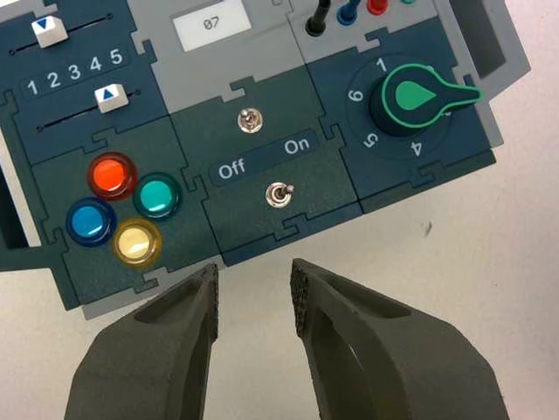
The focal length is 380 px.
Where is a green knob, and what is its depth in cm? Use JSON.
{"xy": [416, 95], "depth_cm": 23.8}
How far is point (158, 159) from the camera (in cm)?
24.3
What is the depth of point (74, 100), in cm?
24.1
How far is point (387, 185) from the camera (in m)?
0.256
